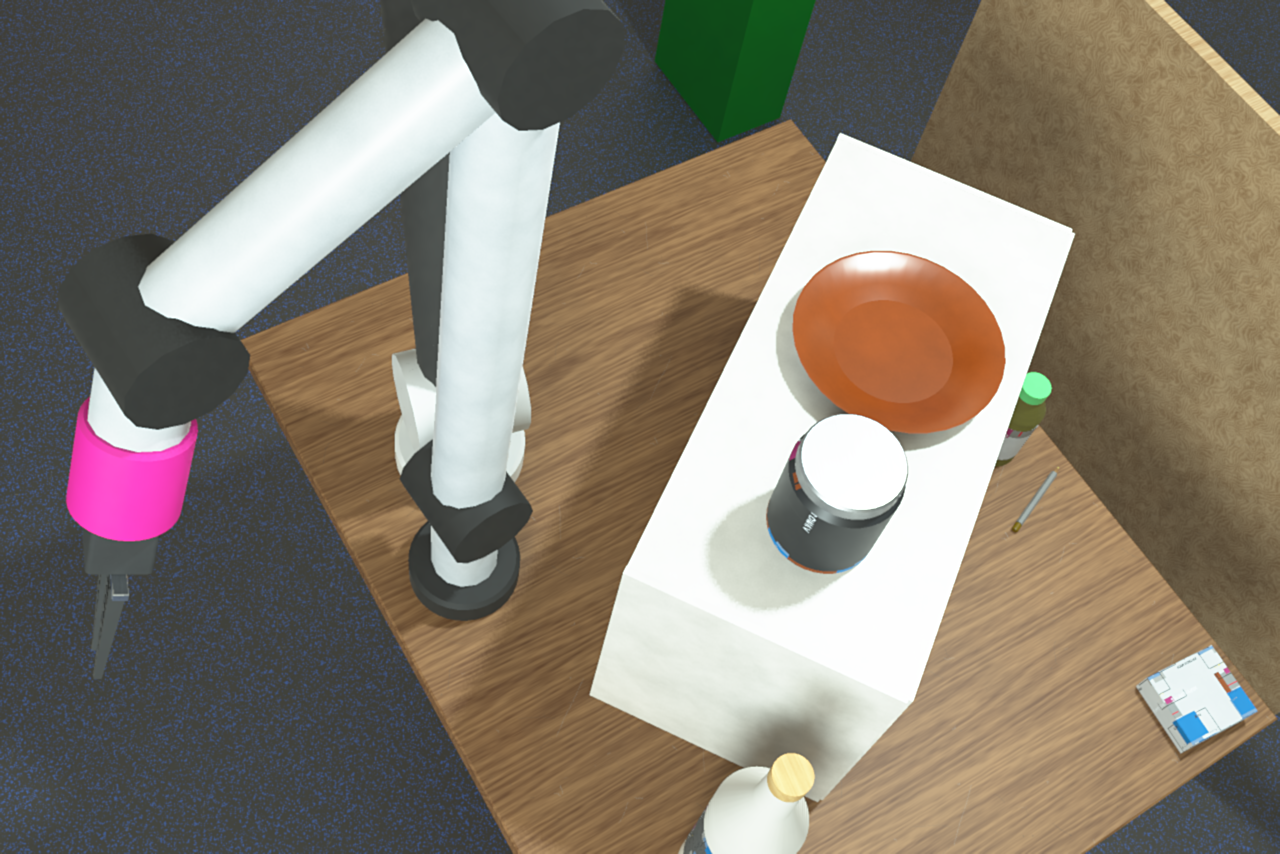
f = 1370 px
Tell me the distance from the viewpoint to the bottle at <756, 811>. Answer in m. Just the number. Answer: 1.00
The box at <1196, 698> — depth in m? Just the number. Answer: 1.32
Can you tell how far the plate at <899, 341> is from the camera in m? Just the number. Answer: 1.16
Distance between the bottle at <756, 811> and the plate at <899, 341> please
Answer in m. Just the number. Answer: 0.41
